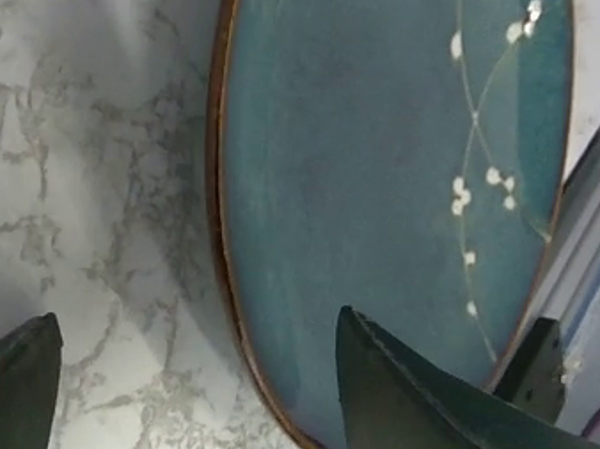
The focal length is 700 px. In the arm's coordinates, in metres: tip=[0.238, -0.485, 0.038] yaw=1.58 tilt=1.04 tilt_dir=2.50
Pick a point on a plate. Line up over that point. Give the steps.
Plate: at (393, 73)
Going straight down, the gripper lands at: (116, 314)
Offset right in the picture: about 0.105 m
Offset up in the picture: about 0.063 m
Picture right, in the arm's axes = (cos(yaw), sin(yaw)) = (cos(1.58), sin(1.58)) = (-0.009, 1.000)
Picture up, in the arm's axes = (-sin(yaw), cos(yaw)) = (-1.000, -0.009)
Move = offset right * picture right + offset up * picture up = 0.105 * (-0.009, 1.000) + 0.063 * (-1.000, -0.009) = (-0.064, 0.104) m
Goal = tip + move = (0.238, -0.485) + (-0.064, 0.104) = (0.174, -0.381) m
Distance to move = sqrt((-0.064)^2 + 0.104^2) = 0.122 m
Lined up to begin with (within 0.02 m)? 0.122 >= 0.02, so no
